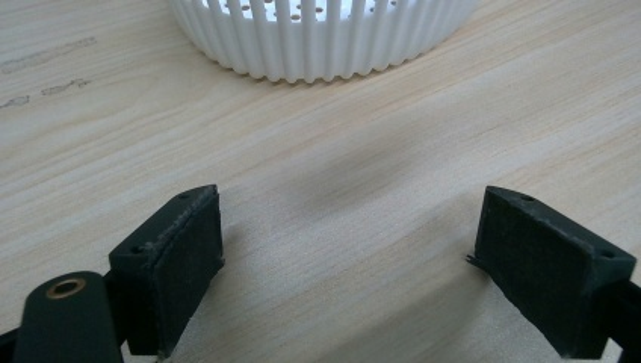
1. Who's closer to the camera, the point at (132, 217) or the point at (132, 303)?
That would be the point at (132, 303).
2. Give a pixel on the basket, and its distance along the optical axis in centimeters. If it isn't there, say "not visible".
(318, 38), 12.3 centimetres
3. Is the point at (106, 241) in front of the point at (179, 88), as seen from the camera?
Yes.
